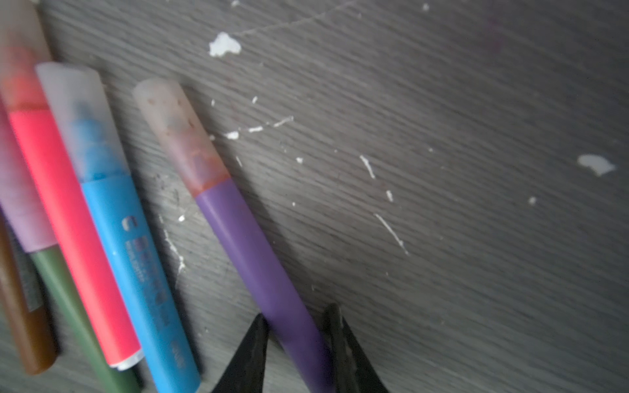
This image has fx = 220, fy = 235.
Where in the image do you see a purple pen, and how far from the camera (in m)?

[252, 245], 0.078 meters

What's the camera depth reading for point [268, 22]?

0.075 meters.

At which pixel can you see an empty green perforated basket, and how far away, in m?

Not in view.

